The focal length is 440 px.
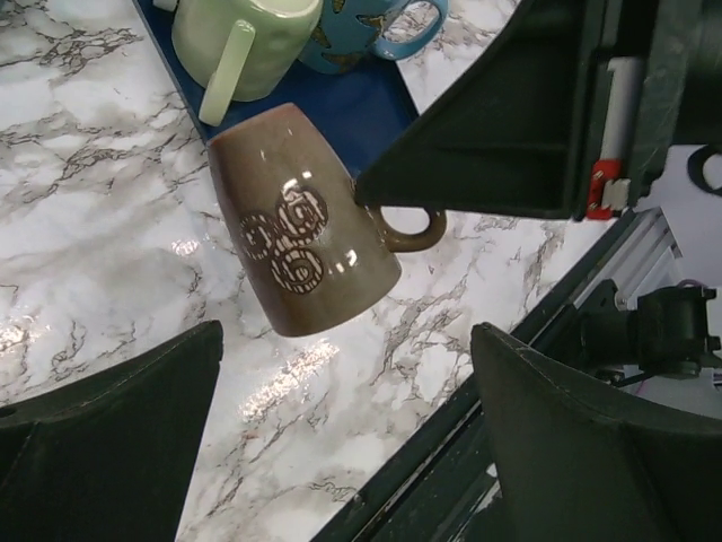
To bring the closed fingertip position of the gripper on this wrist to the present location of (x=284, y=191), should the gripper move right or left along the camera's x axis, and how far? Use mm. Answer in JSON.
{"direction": "left", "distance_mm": 24}

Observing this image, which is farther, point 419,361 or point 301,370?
point 419,361

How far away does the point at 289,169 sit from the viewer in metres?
0.168

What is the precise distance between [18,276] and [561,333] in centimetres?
50.6

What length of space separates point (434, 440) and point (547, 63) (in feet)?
1.101

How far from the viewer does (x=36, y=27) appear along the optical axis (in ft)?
0.920

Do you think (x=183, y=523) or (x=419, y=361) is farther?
(x=419, y=361)

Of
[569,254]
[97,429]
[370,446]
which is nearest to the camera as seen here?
[97,429]

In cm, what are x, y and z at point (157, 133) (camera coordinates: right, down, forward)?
(-14.6, -10.1, 31.0)

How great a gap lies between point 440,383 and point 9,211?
1.142 ft

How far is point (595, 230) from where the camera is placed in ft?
1.973

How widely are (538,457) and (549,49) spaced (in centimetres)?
12.7

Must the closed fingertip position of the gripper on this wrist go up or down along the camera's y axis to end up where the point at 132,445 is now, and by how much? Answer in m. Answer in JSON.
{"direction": "down", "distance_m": 0.017}

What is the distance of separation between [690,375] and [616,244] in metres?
0.249

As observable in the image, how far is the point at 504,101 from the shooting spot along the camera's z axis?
154mm

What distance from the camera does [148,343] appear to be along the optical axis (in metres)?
0.286

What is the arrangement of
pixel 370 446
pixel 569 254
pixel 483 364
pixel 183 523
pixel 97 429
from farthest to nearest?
pixel 569 254, pixel 370 446, pixel 183 523, pixel 483 364, pixel 97 429

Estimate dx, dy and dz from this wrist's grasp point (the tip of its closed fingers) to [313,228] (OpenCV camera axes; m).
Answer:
(-0.013, -0.037, 0.021)

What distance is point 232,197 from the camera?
17.1cm

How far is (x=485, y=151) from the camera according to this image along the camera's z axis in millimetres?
161

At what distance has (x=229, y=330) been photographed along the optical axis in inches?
12.42

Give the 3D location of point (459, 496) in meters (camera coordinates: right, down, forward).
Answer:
(0.088, 0.201, 0.401)

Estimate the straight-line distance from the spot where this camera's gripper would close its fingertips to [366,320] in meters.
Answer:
0.230

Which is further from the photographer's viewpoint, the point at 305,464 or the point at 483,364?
the point at 305,464

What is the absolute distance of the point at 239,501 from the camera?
0.300 m

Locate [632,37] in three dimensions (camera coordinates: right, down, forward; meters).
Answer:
(0.084, -0.075, 0.137)

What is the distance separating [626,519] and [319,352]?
296 millimetres
